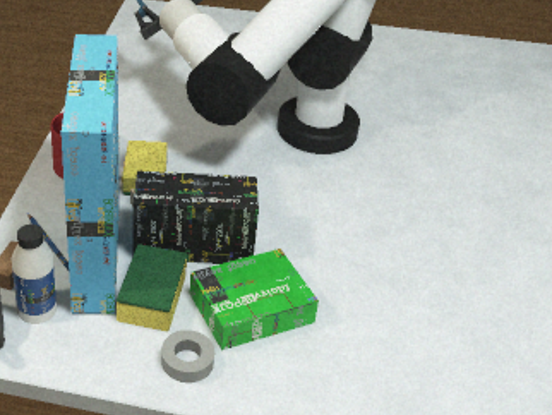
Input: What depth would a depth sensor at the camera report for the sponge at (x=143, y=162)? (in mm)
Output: 1236 millimeters.
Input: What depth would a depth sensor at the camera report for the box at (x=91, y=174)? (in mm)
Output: 902 millimeters.
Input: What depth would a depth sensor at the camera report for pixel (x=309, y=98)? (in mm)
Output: 1325 millimeters.
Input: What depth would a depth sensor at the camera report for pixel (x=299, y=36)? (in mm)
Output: 1169 millimeters.
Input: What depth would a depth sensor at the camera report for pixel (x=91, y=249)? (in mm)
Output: 973 millimeters.
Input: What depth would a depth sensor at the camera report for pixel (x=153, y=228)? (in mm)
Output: 1093 millimeters.
